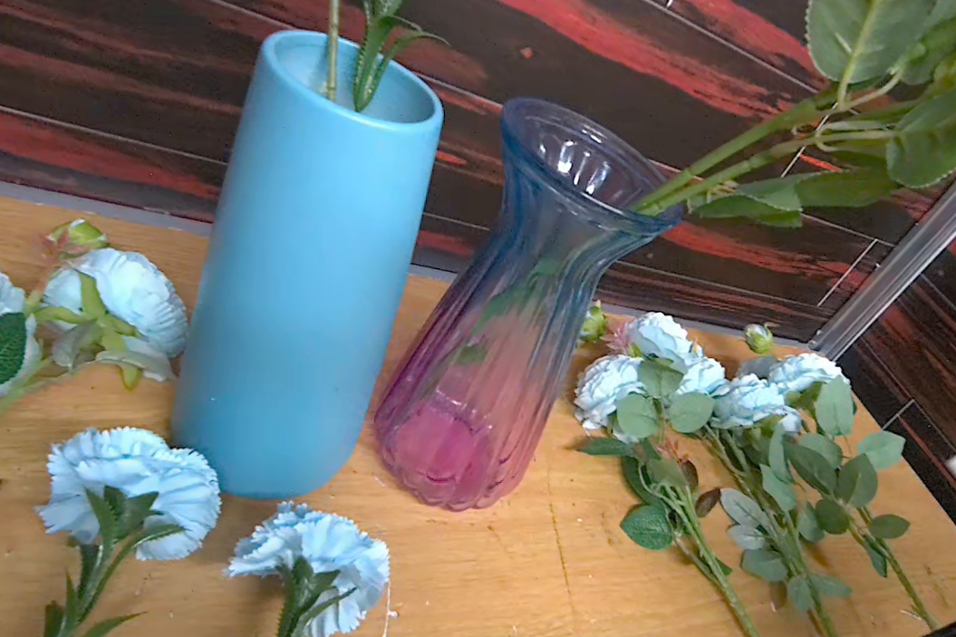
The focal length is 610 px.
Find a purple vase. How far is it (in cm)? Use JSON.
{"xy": [473, 390], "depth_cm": 33.2}
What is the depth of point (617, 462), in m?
0.485
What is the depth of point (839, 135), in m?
0.220
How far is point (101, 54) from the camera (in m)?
0.378
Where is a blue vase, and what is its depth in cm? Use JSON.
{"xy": [328, 167], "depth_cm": 23.0}
